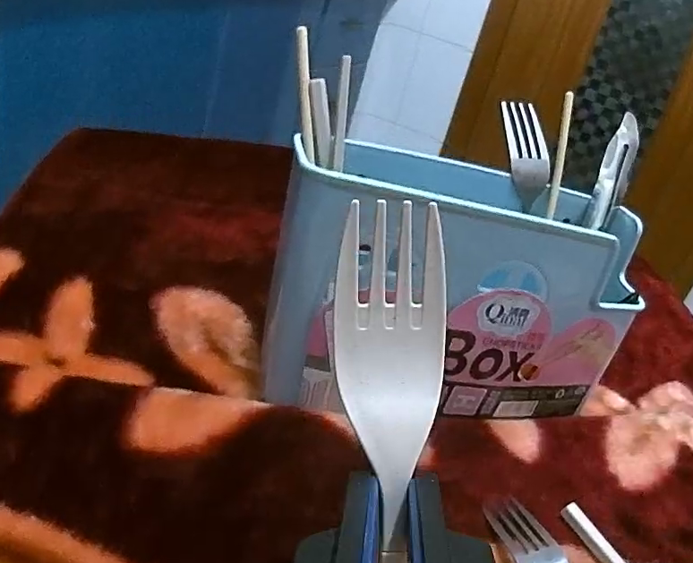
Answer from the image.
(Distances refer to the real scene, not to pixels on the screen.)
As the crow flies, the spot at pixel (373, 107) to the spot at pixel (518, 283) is 1524 mm.
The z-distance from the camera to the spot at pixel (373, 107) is 1660 mm.
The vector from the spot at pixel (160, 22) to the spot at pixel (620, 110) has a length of 1213 mm.
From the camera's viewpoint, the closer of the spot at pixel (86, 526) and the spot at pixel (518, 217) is the spot at pixel (86, 526).
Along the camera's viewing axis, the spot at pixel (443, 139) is 1609 mm out.
